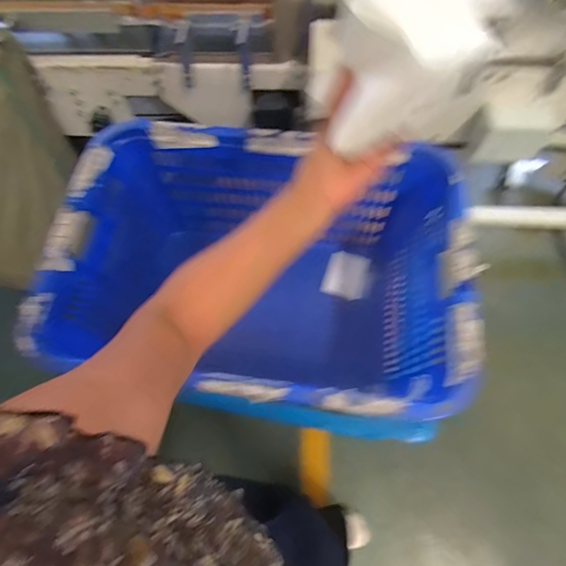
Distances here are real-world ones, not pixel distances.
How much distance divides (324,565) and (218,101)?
1.050 m

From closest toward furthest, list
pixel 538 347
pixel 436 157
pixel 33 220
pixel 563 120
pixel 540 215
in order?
pixel 436 157 → pixel 563 120 → pixel 33 220 → pixel 538 347 → pixel 540 215

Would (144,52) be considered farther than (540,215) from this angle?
No

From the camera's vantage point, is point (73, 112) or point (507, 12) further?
point (73, 112)

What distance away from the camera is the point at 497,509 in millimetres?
1255

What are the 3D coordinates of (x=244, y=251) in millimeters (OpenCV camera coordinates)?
(-40, -33, 383)

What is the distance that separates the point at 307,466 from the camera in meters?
1.245

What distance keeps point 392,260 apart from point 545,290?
4.141ft

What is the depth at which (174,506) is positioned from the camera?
0.743 feet

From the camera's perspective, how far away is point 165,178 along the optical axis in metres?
0.846

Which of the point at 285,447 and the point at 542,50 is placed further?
the point at 285,447

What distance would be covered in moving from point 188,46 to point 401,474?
1510mm

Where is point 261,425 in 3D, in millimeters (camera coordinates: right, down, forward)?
(-72, 464, 1222)

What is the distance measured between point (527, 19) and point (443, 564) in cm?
156.2

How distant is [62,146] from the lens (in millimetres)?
1075

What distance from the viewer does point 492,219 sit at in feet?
5.666

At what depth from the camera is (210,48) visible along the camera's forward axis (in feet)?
2.746

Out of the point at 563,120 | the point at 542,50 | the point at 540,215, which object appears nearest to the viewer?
the point at 542,50

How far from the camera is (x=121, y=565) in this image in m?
0.170

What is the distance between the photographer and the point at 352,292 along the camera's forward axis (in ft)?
3.214

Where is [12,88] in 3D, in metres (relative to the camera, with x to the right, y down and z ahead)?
(-0.655, -0.470, 0.884)

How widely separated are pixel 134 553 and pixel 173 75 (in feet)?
3.259

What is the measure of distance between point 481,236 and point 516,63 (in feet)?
3.477
